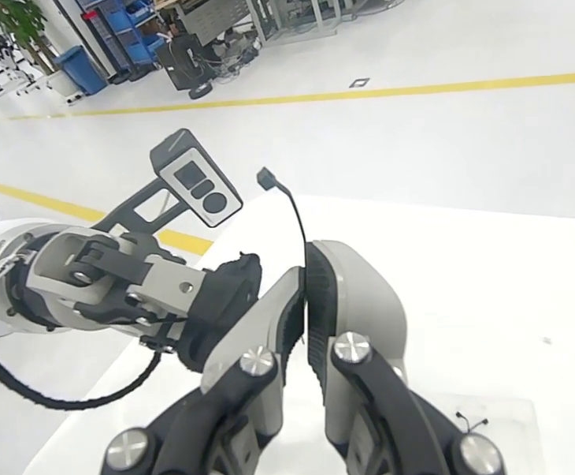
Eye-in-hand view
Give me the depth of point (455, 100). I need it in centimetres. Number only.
197.1
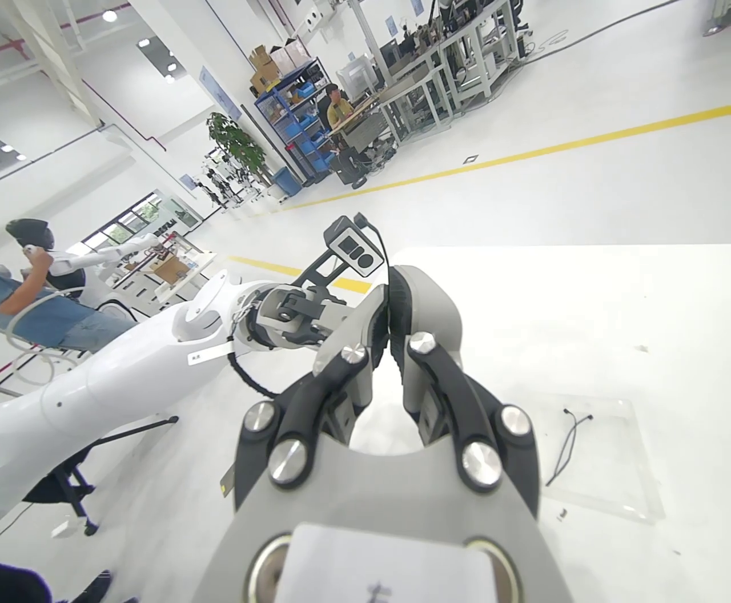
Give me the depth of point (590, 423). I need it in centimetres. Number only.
28.1
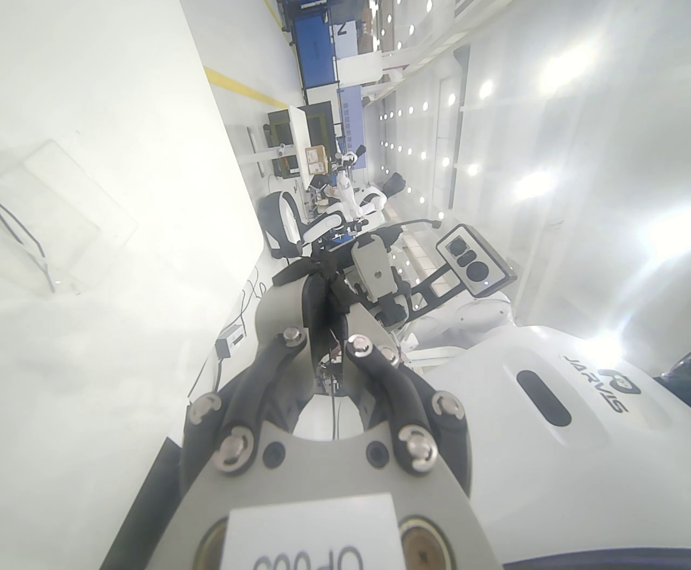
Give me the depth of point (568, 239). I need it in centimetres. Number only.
323.4
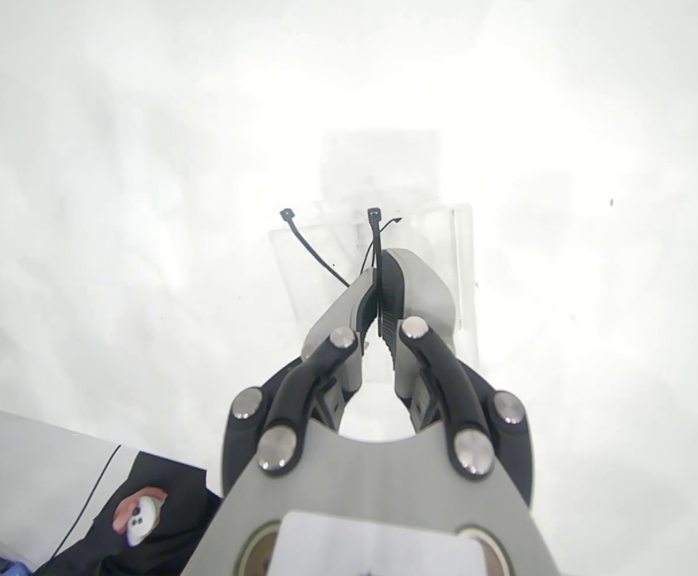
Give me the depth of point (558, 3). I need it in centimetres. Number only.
8.7
